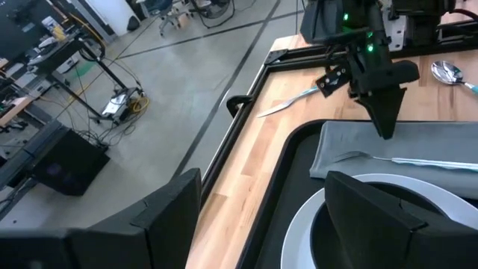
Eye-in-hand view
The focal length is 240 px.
- left/right shift for the fork near (400, 161): right by 24.0 cm
- jaw tips to the fork near (400, 161) forward along the tool axis: 24.7 cm
